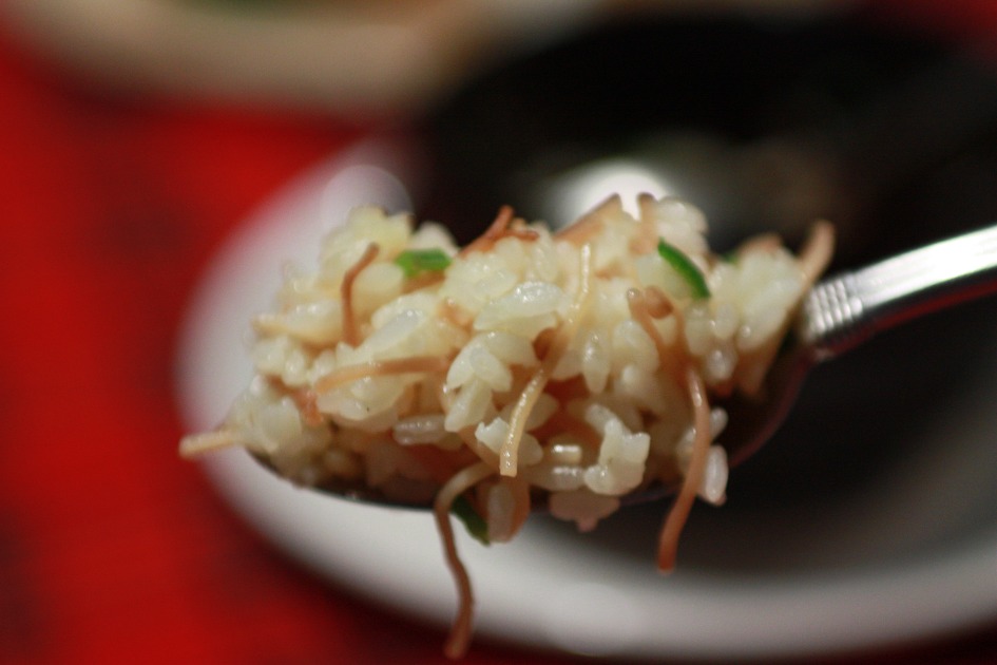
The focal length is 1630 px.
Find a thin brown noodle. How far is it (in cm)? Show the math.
Position in the image: (545, 369)
Opposite edges: (501, 473), (590, 247)
Size in pixels = sqrt((590 - 501)**2 + (473 - 247)**2) = 243 px
Actual size ~ 2.4 cm
Distance = focal length * actual size / size in pixels = 1630 * 2.4 / 243 = 16.1 cm
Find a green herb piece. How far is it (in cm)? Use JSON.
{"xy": [684, 269], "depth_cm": 16.5}
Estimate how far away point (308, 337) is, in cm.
16.6
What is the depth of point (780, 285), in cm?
17.1
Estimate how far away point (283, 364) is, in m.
0.166
